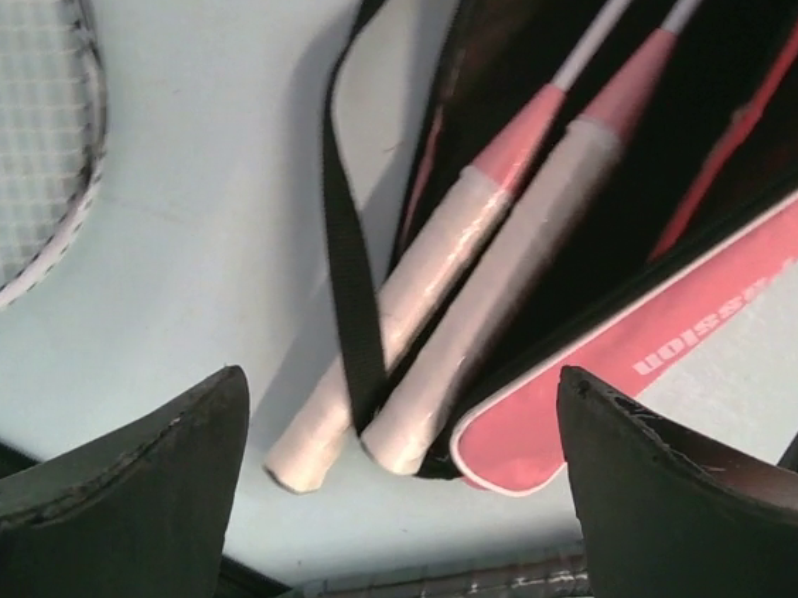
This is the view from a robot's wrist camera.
Q1. With respect to the black strap seen at (354,293), is the pink cover seen at (508,455) on the right or the left as seen in the photo? Format: JSON
A1. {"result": "right"}

Q2. Compared with the black strap seen at (354,293), is the pink cover seen at (508,455) down or up in the picture? Format: JSON
A2. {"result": "down"}

Q3. Moving the gripper 2 cm ahead, are its fingertips carried past the pink cover seen at (508,455)? Format: JSON
A3. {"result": false}

